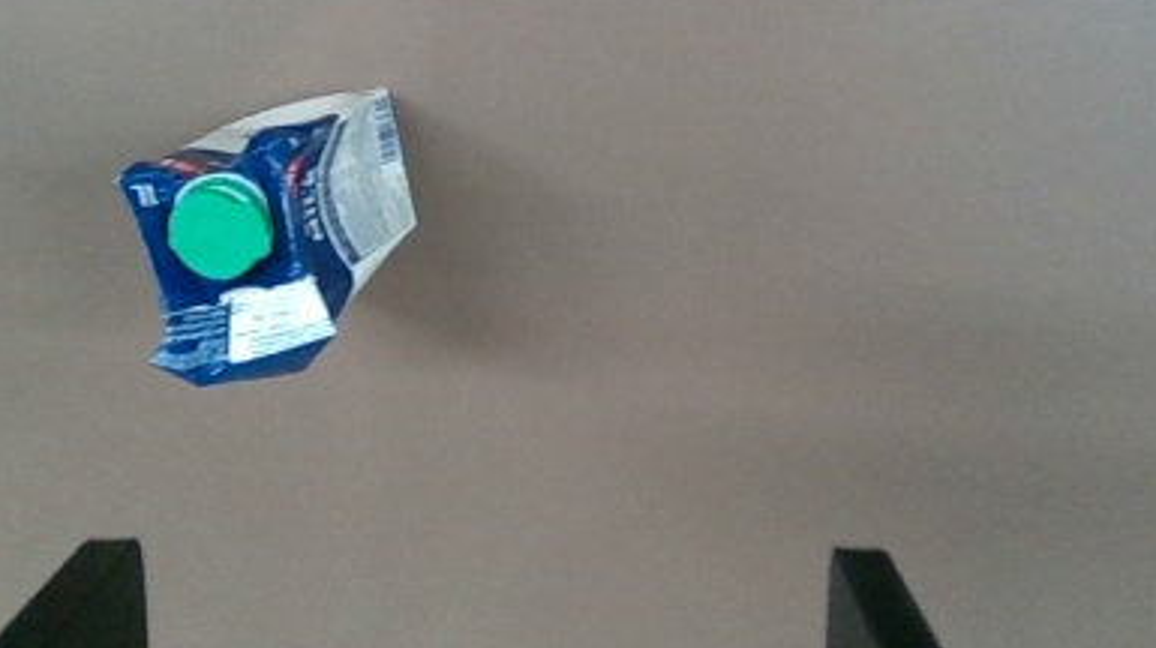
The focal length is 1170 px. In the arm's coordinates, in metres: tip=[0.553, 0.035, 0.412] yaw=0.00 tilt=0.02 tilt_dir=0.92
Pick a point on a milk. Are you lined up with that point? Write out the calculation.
Milk: at (253, 241)
Going straight down, the gripper lands at: (537, 190)
Error right in the image ≈ -0.089 m
Error up in the image ≈ 0.010 m (as if seen from straight overhead; perspective puts the point's pixel below the landing spot)
Image right, in the arm's axes = (cos(yaw), sin(yaw)) = (cos(0.00), sin(0.00)) = (1.000, 0.000)
Image up, in the arm's axes = (-sin(yaw), cos(yaw)) = (0.000, 1.000)
Move = error right × image right + error up × image up = -0.089 × (1.000, 0.000) + 0.010 × (0.000, 1.000) = (-0.089, 0.010) m
Target = tip + move = (0.553, 0.035) + (-0.089, 0.010) = (0.464, 0.045) m
Length of the move = √((-0.089)² + 0.010²) = 0.090 m
Lined up (within 0.02 m)? 0.090 ≥ 0.02, so no
